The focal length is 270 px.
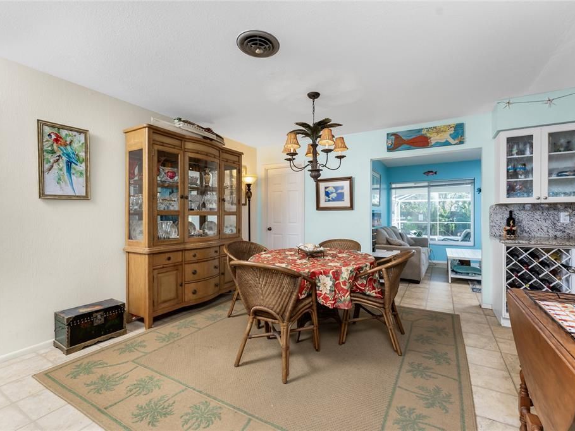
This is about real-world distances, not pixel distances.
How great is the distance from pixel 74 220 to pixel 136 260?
26.0 inches

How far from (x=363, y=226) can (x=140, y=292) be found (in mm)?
3026

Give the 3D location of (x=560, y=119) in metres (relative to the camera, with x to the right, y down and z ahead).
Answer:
(2.84, -1.00, 2.63)

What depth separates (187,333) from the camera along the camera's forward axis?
2.67 metres

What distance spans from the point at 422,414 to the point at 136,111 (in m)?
3.81

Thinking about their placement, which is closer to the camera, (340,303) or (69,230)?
(340,303)

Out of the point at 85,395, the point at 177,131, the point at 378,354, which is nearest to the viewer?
the point at 85,395

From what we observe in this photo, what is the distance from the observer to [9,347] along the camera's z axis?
7.50 feet

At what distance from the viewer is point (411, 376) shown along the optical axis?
1.85 meters

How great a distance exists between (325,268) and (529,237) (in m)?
2.55

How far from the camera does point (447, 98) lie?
2.84m

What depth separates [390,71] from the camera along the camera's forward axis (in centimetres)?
232

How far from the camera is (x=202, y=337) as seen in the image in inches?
101

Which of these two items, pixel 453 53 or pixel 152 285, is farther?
pixel 152 285

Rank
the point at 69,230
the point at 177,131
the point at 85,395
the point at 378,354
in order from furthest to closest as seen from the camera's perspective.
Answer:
the point at 177,131
the point at 69,230
the point at 378,354
the point at 85,395

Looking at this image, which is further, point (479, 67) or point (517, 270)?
point (517, 270)

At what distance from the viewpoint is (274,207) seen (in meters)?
4.98

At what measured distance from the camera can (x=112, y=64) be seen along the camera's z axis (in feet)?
7.59

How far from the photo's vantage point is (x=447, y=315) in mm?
2971

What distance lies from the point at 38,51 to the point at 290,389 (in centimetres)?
310

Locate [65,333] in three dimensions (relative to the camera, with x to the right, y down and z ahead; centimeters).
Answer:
(-186, 99, 236)

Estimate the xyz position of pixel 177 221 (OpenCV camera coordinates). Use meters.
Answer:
(-1.24, 0.07, 3.10)

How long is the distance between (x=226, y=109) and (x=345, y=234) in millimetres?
2487
